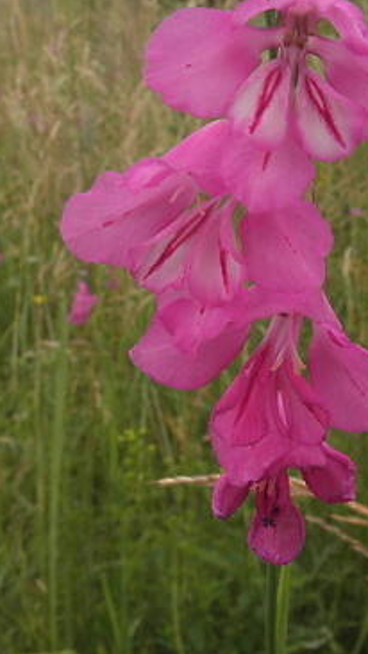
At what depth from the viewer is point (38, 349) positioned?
88.8 inches

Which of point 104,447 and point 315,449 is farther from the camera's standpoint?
point 104,447

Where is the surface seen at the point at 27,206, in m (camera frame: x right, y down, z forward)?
(-0.37, -0.29, 2.21)

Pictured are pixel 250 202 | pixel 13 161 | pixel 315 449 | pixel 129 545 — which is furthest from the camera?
pixel 13 161

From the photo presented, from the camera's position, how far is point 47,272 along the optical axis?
2635mm

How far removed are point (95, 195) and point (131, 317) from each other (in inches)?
59.2

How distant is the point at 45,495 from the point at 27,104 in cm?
123

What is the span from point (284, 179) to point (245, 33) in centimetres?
12

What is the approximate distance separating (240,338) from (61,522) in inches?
58.5

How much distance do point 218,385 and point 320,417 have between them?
1.72 metres

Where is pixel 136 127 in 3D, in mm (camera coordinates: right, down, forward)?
(-112, -465, 2119)

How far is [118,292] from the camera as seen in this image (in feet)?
7.79

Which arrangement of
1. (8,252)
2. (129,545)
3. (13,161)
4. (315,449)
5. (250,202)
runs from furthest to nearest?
(13,161) → (8,252) → (129,545) → (315,449) → (250,202)

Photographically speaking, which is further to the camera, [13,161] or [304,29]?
[13,161]

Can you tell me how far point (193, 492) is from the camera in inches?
86.5

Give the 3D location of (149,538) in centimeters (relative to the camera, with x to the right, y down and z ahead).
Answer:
(-7, 46, 214)

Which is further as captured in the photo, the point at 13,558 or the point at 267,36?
the point at 13,558

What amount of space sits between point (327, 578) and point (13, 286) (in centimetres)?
153

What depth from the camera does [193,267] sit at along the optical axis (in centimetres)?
67

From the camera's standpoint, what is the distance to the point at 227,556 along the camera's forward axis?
79.1 inches

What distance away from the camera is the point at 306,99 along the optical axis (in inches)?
25.1

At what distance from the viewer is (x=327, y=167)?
7.42 ft

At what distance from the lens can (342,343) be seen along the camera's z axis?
2.38 ft
